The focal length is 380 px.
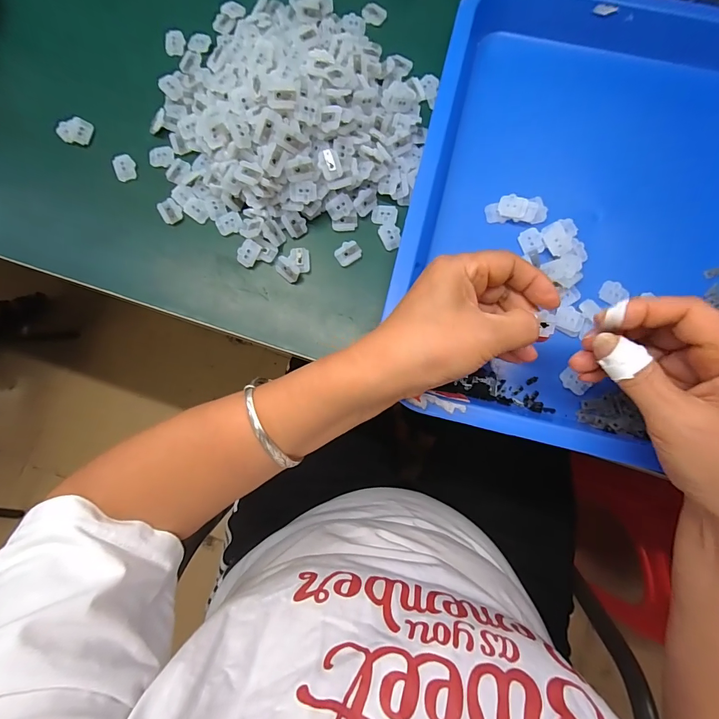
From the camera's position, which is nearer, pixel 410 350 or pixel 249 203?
pixel 410 350

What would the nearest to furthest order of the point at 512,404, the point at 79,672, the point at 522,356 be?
1. the point at 79,672
2. the point at 522,356
3. the point at 512,404

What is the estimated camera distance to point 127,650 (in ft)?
0.64

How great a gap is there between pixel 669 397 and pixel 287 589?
26.1 centimetres

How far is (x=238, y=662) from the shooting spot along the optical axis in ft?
0.69

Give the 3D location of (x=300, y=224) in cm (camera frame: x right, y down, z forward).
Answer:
(-5.0, -11.4, 32.2)

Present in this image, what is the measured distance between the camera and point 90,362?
1.15m

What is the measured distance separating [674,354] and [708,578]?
0.440ft

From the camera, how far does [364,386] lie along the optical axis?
0.721ft

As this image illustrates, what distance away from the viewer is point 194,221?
332 millimetres

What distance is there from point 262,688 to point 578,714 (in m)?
0.18

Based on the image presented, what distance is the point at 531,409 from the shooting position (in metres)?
0.29

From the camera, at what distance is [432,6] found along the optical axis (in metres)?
0.37

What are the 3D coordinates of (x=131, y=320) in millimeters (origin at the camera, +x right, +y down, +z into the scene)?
(-702, -119, 1170)

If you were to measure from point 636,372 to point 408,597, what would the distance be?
210 mm

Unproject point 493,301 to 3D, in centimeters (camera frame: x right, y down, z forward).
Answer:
(9.0, -3.9, 25.6)

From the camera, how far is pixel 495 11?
33.0 centimetres

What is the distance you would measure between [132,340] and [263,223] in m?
1.09

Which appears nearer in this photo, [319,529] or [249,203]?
[249,203]

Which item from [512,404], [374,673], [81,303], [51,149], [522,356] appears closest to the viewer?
[374,673]

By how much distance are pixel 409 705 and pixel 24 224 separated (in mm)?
472

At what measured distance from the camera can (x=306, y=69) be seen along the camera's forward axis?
302 mm

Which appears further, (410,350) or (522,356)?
(522,356)
